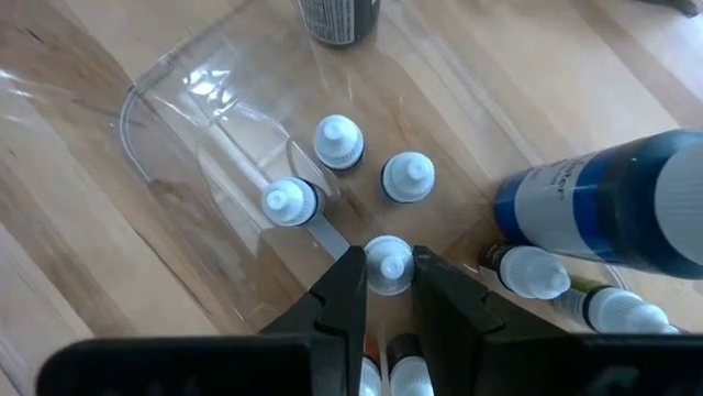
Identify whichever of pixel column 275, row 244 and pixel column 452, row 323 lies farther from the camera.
pixel column 275, row 244

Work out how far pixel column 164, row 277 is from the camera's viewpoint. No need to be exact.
16 cm

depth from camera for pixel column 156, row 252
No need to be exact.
16 cm

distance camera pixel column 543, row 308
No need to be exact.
16 cm

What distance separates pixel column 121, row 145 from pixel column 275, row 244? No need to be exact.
9 cm

